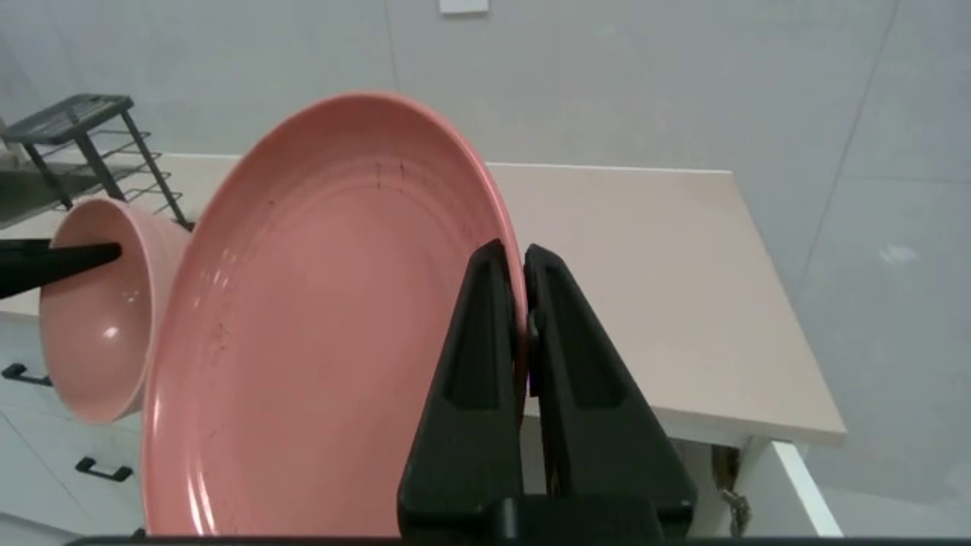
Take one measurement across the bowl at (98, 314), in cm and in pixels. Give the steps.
Real span ≈ 14.7 cm
Endpoints: (72, 409), (130, 205)
Apparent span = √((130 − 72)² + (409 − 205)²) = 212 px
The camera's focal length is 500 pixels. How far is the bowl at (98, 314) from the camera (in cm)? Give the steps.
Distance from the camera = focal length × real span ÷ apparent span = 500 × 14.7 ÷ 212 = 34.7 cm
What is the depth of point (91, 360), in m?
0.359
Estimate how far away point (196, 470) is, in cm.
18.0
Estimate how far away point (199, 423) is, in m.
0.187
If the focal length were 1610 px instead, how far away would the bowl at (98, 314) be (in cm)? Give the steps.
Distance from the camera = focal length × real span ÷ apparent span = 1610 × 14.7 ÷ 212 = 111.6 cm
